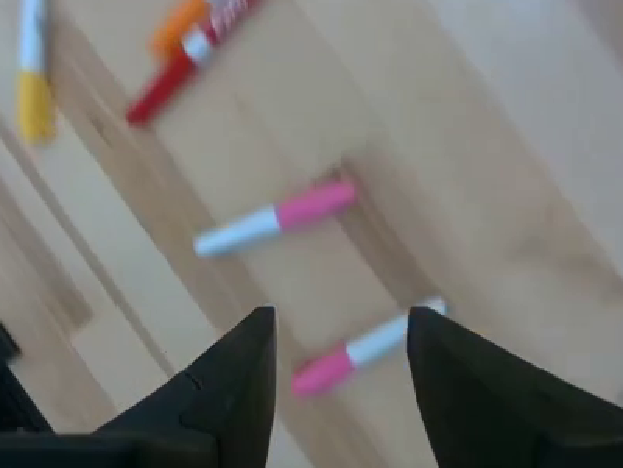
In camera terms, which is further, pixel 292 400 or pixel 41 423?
pixel 41 423

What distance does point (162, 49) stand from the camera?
241 mm

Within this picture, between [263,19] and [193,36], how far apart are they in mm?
34

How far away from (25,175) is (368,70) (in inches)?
7.95

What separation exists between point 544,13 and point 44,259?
28.5 cm

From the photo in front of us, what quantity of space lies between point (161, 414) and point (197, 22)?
8.38 inches

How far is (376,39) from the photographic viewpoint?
0.736 feet

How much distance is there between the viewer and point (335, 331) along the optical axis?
253 mm

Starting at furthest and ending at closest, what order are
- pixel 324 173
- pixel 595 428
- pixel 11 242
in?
1. pixel 11 242
2. pixel 324 173
3. pixel 595 428

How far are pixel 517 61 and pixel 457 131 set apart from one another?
36 millimetres

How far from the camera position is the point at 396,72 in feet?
0.74

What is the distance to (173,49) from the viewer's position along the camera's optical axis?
24.0cm

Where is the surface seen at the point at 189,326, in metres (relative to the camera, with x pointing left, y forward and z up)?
(0.067, 0.274, -0.051)

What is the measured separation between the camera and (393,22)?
221 millimetres

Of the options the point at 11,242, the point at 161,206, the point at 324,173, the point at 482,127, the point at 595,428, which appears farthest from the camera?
the point at 11,242

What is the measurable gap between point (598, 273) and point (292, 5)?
17.9 cm

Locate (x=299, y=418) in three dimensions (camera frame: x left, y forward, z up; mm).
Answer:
(6, 268, -98)

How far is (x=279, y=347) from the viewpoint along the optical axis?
263 mm

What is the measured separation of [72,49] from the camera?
26.2cm

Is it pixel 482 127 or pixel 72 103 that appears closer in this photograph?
pixel 482 127

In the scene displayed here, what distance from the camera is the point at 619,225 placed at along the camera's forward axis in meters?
0.21

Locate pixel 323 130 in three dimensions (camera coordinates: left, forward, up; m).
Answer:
(-0.005, 0.237, 0.048)

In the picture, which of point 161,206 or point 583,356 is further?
point 161,206
